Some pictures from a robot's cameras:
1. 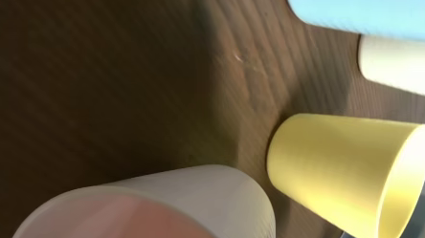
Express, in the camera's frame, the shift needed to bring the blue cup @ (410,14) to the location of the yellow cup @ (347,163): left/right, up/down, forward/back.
1.8cm to the left, then 6.5cm down, then 3.0cm forward.
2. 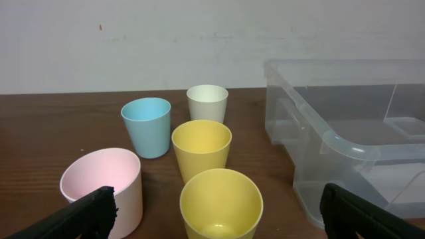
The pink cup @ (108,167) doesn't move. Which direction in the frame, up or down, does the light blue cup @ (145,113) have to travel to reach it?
Down.
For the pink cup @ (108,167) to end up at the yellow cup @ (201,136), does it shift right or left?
Right.
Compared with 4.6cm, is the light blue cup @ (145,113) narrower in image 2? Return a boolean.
False
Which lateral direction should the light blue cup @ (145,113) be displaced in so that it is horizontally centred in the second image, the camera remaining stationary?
Right.
